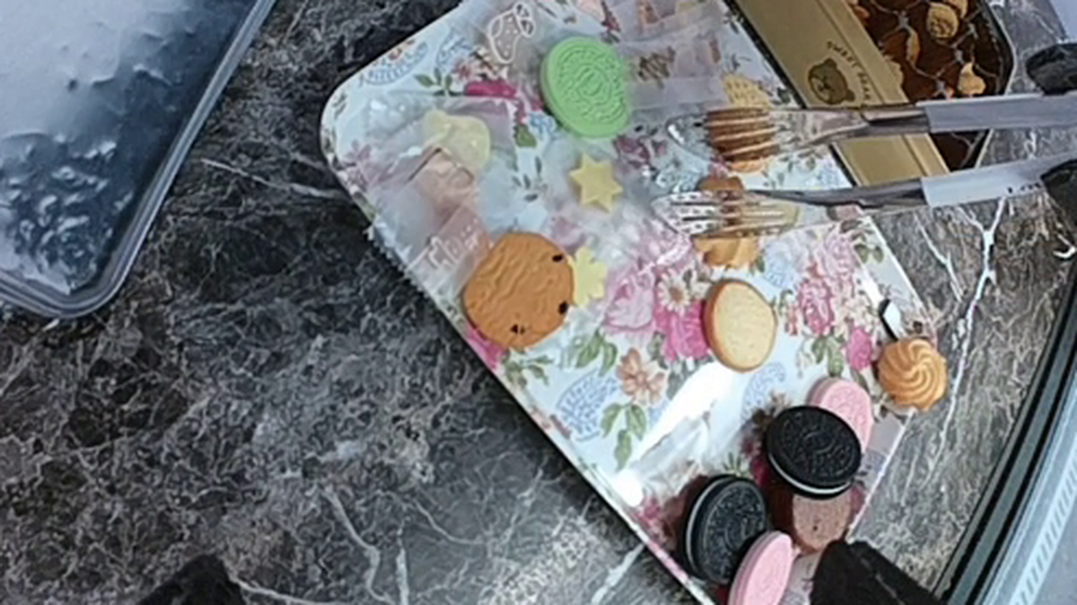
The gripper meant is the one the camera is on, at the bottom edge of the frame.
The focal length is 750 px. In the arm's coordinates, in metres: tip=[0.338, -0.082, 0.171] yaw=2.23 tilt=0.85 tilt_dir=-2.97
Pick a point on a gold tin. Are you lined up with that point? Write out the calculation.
Gold tin: at (780, 3)
Where the gripper would land if lowered straight down: (306, 501)
Offset right in the image ≈ 0.217 m
Offset up in the image ≈ 0.230 m
Image right, in the arm's axes = (cos(yaw), sin(yaw)) = (cos(2.23), sin(2.23)) = (-0.612, 0.790)
Image up, in the arm's axes = (-sin(yaw), cos(yaw)) = (-0.790, -0.612)
Move = offset right × image right + offset up × image up = 0.217 × (-0.612, 0.790) + 0.230 × (-0.790, -0.612) = (-0.315, 0.031) m
Goal = tip + move = (0.338, -0.082) + (-0.315, 0.031) = (0.023, -0.051) m
Distance to move = √((-0.315)² + 0.031²) = 0.317 m
Lined up (within 0.02 m)? 0.317 ≥ 0.02, so no
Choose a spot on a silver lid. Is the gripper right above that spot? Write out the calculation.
Silver lid: at (55, 3)
Where the gripper would land if lowered straight down: (306, 501)
Offset right in the image ≈ -0.105 m
Offset up in the image ≈ 0.160 m
Image right, in the arm's axes = (cos(yaw), sin(yaw)) = (cos(2.23), sin(2.23)) = (-0.612, 0.790)
Image up, in the arm's axes = (-sin(yaw), cos(yaw)) = (-0.790, -0.612)
Move = offset right × image right + offset up × image up = -0.105 × (-0.612, 0.790) + 0.160 × (-0.790, -0.612) = (-0.062, -0.181) m
Goal = tip + move = (0.338, -0.082) + (-0.062, -0.181) = (0.276, -0.263) m
Distance to move = √((-0.062)² + (-0.181)²) = 0.191 m
Lined up (within 0.02 m)? 0.191 ≥ 0.02, so no
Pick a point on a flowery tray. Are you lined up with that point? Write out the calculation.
Flowery tray: at (368, 123)
Where the gripper would land if lowered straight down: (306, 501)
Offset right in the image ≈ 0.013 m
Offset up in the image ≈ 0.130 m
Image right, in the arm's axes = (cos(yaw), sin(yaw)) = (cos(2.23), sin(2.23)) = (-0.612, 0.790)
Image up, in the arm's axes = (-sin(yaw), cos(yaw)) = (-0.790, -0.612)
Move = offset right × image right + offset up × image up = 0.013 × (-0.612, 0.790) + 0.130 × (-0.790, -0.612) = (-0.111, -0.069) m
Goal = tip + move = (0.338, -0.082) + (-0.111, -0.069) = (0.227, -0.151) m
Distance to move = √((-0.111)² + (-0.069)²) = 0.131 m
Lined up (within 0.02 m)? 0.131 ≥ 0.02, so no
